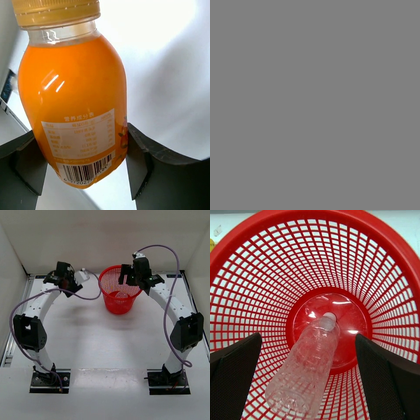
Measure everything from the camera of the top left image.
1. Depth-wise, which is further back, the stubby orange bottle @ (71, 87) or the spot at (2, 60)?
the spot at (2, 60)
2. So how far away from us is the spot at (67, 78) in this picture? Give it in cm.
7.7 centimeters
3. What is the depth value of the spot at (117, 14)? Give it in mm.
290 millimeters
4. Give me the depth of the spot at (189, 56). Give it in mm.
265 millimeters
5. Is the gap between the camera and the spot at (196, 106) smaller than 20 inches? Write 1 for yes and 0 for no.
1
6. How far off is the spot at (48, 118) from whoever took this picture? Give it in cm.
8.5 centimeters
